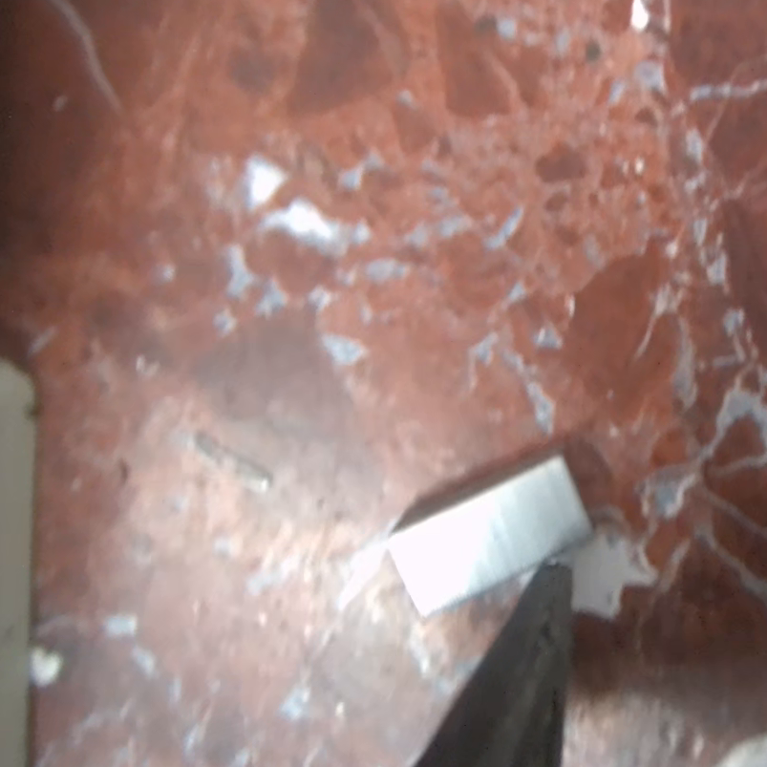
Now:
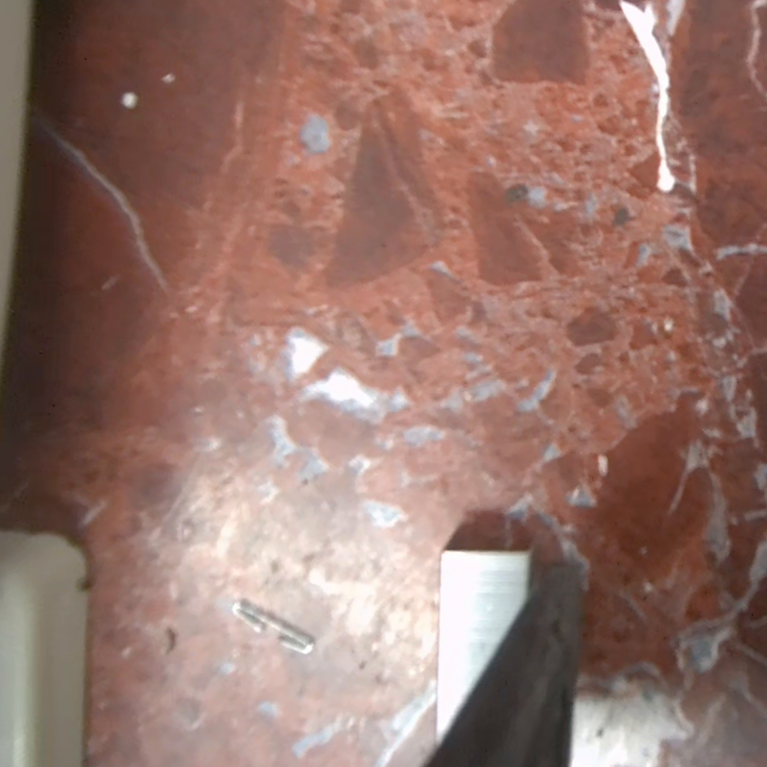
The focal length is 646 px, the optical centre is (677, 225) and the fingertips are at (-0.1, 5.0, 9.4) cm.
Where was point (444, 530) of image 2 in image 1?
[406, 368]
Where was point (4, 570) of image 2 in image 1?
out of view
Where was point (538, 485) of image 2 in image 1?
[503, 325]
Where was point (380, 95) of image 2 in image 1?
out of view
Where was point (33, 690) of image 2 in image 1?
out of view
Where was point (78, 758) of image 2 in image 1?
[26, 591]
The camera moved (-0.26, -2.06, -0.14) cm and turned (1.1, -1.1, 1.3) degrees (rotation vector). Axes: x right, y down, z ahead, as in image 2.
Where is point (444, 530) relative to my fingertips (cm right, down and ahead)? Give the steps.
Same point in image 1: (406, 368)
Lens distortion: small
Corrected for the turn = (406, 368) rotated by (-1.1, 1.1, -1.3) degrees = (423, 386)
Shift in y = 386 - 530 = -144 px
Pixels from centre = 386 - 225 = 161 px
Depth = (focal length * move down - pixels from centre * move ahead) / shift = (646 * (-2.06) - 161 * (-0.14)) / (-144) = (-1330.76 - (-22.54)) / (-144) = -1308.22 / (-144) = 9.1 cm
Right of the camera ~ -3.3 cm
Down from the camera ~ 4.0 cm
From the fingertips = (right, down, depth) - fingertips = (-3.3, 4.0, 9.1) - (-0.1, 5.0, 9.4) = (-3.2, -1.0, -0.3) cm
Would the fingertips close on that exact spot? maybe
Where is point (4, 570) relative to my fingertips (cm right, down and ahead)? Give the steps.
Same point in image 1: out of view, so can't triangulate
Estimated depth ~ 8.7 cm
Right of the camera ~ -9.1 cm
Down from the camera ~ 4.4 cm
From the fingertips = (right, down, depth) - fingertips = (-9.1, 4.4, 8.7) - (-0.1, 5.0, 9.4) = (-9.0, -0.6, -0.7) cm
Would the fingertips close on that exact spot? no
